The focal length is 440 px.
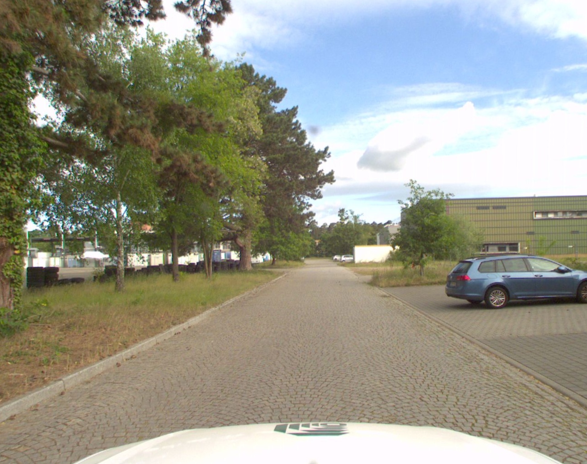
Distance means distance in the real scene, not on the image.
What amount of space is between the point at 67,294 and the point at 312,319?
26.4 feet

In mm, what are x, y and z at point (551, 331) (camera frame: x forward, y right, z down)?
(8529, 5107, 1953)

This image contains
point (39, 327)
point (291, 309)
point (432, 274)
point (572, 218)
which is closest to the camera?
point (39, 327)

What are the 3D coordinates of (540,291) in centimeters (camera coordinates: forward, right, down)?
(1224, 699, 166)

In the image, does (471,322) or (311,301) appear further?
(311,301)

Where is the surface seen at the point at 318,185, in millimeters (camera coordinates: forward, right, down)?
(40034, 2341, -4041)

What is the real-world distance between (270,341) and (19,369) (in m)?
3.84

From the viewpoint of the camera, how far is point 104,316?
9.61 metres

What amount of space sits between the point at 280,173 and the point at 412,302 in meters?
16.3

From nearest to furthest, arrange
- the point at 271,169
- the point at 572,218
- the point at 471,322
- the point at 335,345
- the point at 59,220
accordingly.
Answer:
1. the point at 335,345
2. the point at 471,322
3. the point at 59,220
4. the point at 271,169
5. the point at 572,218

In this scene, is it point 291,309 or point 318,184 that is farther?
point 318,184

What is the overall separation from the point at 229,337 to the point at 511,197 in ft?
248

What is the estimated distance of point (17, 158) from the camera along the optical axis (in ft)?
24.8

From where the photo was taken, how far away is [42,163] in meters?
7.82

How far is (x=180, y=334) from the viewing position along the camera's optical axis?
9567mm

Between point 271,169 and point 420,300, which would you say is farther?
point 271,169

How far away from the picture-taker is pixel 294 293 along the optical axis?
18941 mm

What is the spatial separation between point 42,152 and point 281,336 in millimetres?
5317

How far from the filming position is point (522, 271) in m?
12.3

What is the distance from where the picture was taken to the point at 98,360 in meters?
6.68

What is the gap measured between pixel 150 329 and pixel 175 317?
1.78 meters

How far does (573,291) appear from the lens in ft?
40.0

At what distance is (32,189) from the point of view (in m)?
8.05
